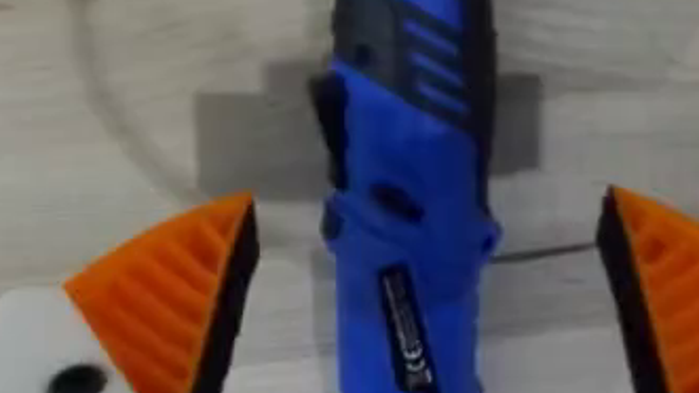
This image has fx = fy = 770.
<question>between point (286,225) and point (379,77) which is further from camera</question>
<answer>Point (286,225).</answer>
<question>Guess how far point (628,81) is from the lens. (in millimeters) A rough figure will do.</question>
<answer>251mm.</answer>
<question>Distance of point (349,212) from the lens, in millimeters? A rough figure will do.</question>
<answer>230mm.</answer>
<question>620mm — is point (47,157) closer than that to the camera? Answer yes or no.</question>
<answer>Yes.</answer>
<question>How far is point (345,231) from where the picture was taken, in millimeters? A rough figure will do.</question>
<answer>232mm.</answer>
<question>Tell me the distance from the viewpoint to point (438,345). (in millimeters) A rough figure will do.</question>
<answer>240mm.</answer>
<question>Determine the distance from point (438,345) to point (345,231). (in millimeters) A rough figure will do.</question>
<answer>47mm.</answer>
